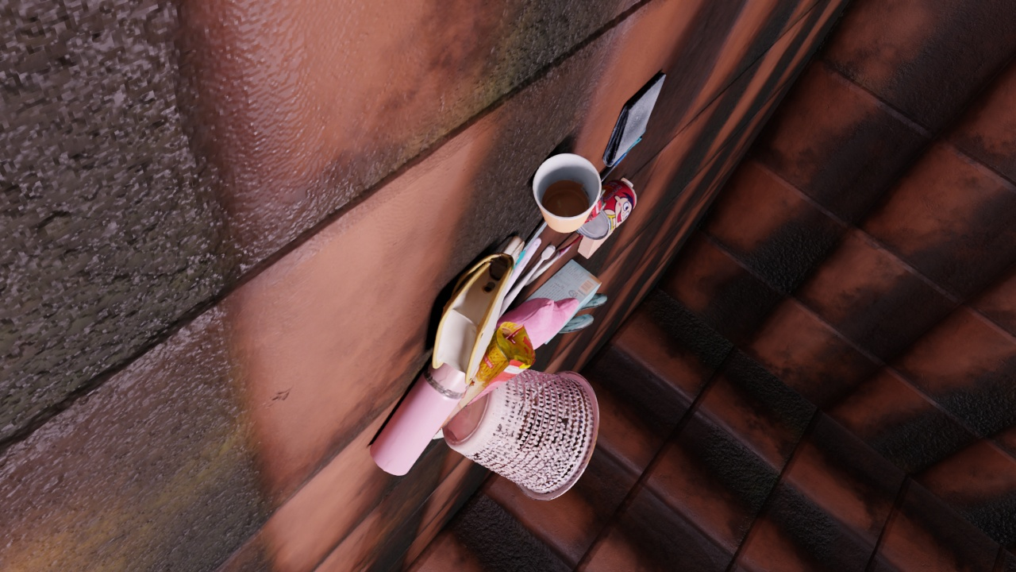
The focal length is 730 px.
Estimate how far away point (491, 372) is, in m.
1.056
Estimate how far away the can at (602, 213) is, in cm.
114.9
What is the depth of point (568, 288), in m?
1.305
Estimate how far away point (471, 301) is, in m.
0.900
